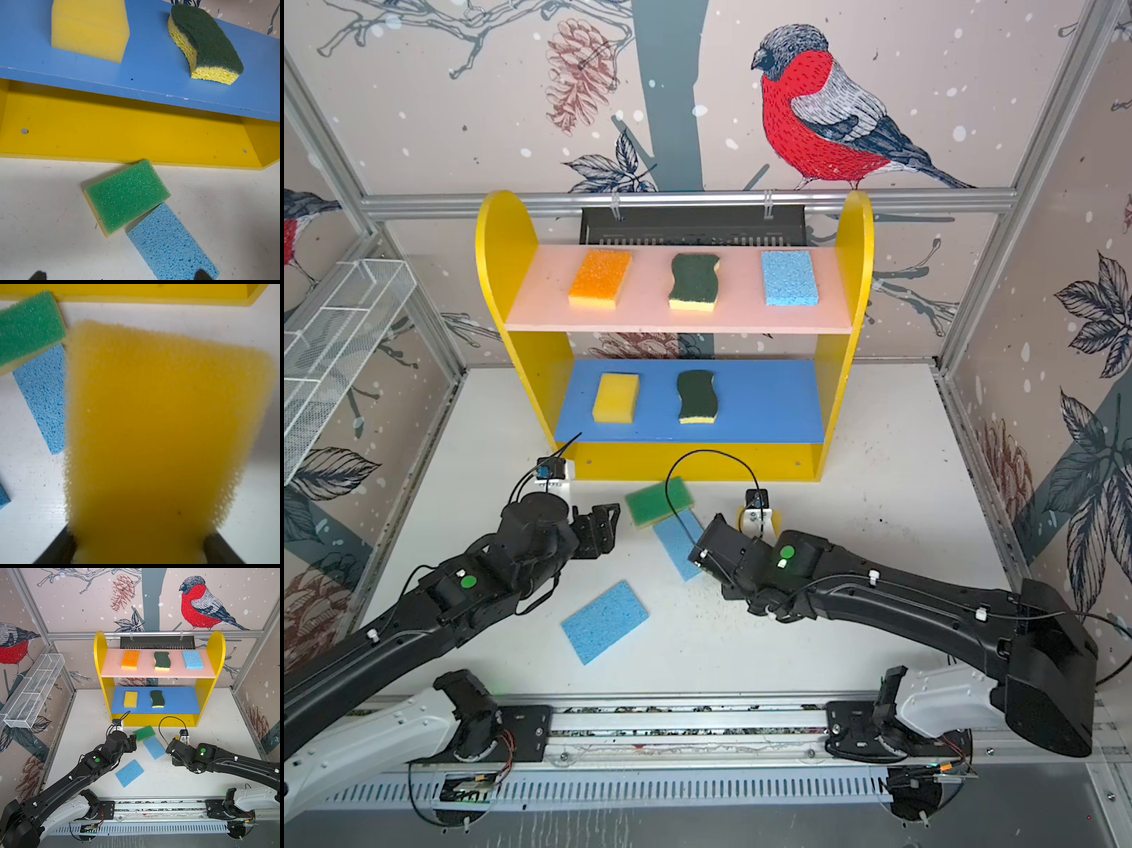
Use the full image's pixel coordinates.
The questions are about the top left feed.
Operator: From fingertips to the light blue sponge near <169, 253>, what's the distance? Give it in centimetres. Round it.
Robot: ~19cm
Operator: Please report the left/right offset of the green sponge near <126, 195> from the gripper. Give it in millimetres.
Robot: Right 13mm
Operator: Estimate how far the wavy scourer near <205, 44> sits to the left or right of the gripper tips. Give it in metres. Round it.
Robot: Right 0.10m
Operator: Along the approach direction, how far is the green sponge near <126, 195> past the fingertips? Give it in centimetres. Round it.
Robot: ~17cm
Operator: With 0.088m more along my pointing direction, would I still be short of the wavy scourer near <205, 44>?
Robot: Yes
